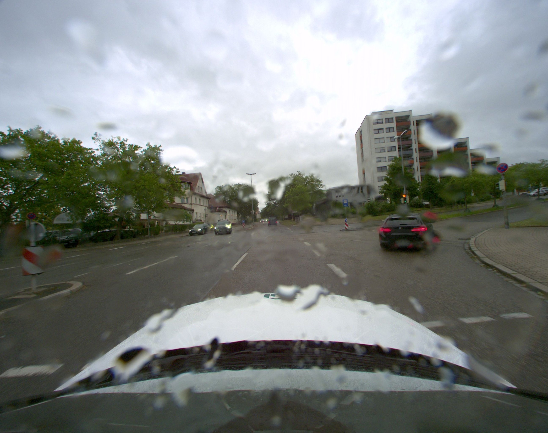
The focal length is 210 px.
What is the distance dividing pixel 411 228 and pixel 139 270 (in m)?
9.67

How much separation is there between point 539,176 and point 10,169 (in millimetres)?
64634

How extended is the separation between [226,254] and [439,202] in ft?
182

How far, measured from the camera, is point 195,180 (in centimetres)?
5015

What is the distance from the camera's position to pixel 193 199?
154 ft

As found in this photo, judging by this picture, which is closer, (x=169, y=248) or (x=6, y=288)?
(x=6, y=288)

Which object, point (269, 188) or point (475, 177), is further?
point (269, 188)

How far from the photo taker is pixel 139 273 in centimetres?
639

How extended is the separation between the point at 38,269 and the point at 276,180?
6300 centimetres

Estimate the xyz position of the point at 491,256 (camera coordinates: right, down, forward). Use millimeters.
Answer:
(6568, 1266, 6307)

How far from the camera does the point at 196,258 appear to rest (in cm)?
876

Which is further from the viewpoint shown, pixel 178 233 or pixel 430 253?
pixel 178 233

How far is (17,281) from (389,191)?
40832mm

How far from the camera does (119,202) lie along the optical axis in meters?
20.4

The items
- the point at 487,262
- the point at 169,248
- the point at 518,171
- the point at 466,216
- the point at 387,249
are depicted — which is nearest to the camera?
the point at 487,262

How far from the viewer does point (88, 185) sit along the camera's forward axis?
2169 centimetres

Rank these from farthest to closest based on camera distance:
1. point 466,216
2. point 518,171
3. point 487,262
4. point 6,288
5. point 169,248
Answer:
1. point 518,171
2. point 466,216
3. point 169,248
4. point 487,262
5. point 6,288

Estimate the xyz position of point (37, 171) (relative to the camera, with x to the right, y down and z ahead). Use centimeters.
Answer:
(-2325, -422, 1988)

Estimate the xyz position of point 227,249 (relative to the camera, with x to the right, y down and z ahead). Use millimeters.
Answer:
(-2670, 1802, 10954)

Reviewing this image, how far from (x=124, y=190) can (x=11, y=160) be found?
9.92 metres

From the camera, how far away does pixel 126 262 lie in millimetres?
8420

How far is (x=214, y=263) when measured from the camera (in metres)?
7.52

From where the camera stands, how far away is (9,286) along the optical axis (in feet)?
13.6
